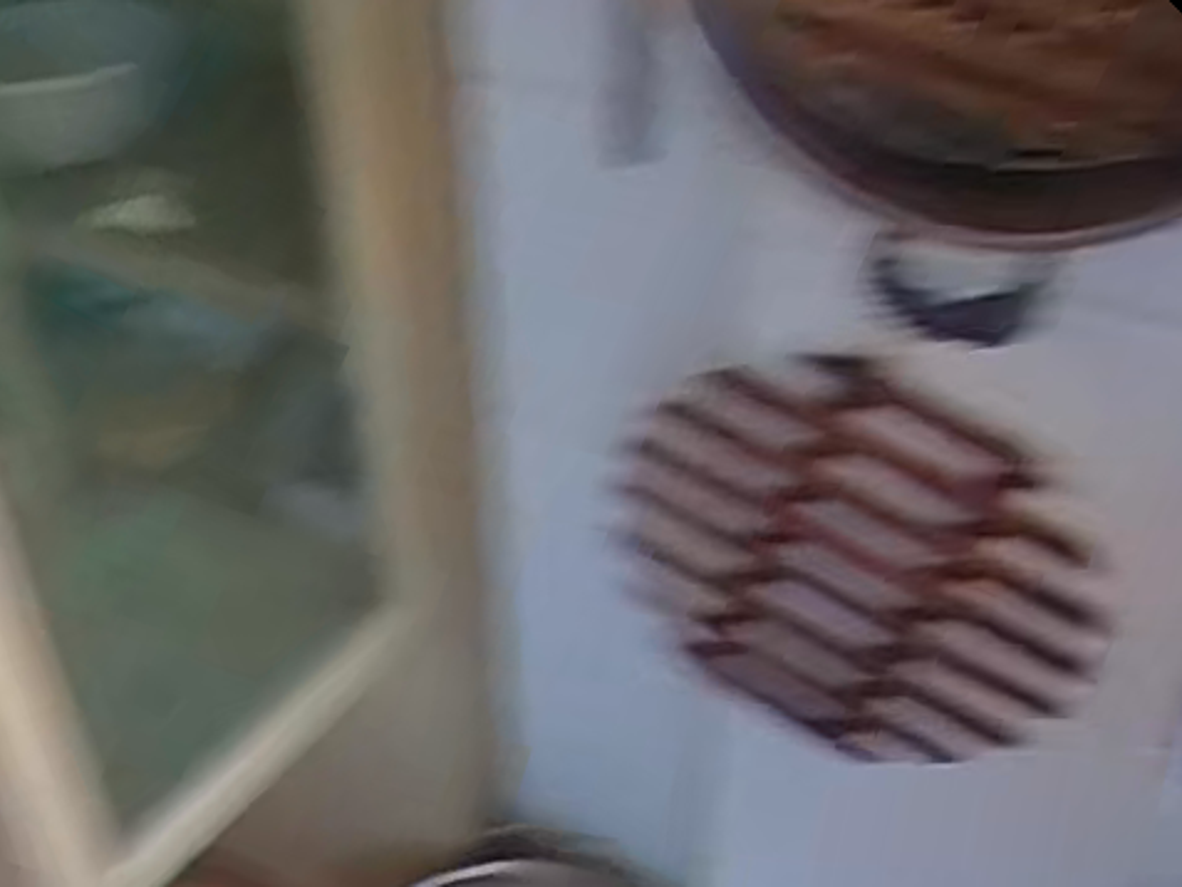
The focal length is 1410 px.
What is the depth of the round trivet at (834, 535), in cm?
91.5
